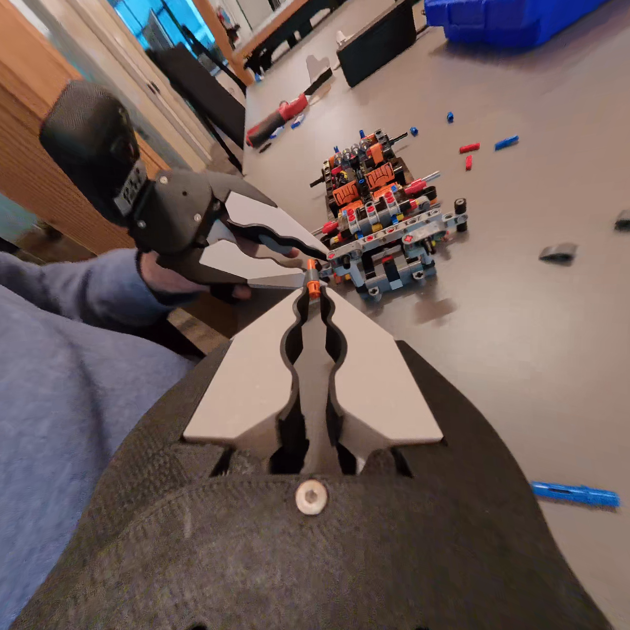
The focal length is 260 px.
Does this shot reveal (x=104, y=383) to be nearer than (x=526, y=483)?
No

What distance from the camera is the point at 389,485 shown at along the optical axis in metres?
0.051

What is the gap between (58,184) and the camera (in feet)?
1.365

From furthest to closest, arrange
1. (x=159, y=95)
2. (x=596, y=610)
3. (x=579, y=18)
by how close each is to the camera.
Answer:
1. (x=159, y=95)
2. (x=579, y=18)
3. (x=596, y=610)

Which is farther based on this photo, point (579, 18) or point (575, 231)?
point (579, 18)

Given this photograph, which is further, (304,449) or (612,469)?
(304,449)

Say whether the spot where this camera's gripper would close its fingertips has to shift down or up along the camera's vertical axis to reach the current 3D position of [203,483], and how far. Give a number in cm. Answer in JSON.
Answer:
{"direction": "down", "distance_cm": 4.7}

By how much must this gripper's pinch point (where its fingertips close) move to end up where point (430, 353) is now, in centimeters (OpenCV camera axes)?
(7.0, 3.8, 0.8)

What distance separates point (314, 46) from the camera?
96.4cm

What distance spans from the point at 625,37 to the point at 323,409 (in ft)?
1.261

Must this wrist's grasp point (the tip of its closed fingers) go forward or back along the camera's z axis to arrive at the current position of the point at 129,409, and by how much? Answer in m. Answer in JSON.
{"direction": "forward", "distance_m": 0.019}

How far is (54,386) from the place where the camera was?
5.93 inches

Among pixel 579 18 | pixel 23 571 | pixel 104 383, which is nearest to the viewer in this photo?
pixel 23 571

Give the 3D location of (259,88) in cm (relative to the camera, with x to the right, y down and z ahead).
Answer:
(-23.3, -94.3, 110.1)

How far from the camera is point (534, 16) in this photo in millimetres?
245

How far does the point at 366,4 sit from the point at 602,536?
1394mm

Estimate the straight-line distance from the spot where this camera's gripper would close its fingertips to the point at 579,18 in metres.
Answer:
0.388

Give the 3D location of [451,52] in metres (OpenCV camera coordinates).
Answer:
(0.188, -0.363, 0.365)

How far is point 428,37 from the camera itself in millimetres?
437

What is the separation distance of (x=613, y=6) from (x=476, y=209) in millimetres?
260

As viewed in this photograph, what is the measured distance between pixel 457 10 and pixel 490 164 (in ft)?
0.840

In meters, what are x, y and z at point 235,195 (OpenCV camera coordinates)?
(-0.066, -0.098, 0.217)

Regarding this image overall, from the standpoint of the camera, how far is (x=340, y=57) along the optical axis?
46.6cm

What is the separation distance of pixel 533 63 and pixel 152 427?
0.422 metres

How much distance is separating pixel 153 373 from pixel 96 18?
17.830 feet

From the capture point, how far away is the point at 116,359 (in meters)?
0.199

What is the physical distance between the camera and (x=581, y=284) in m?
0.140
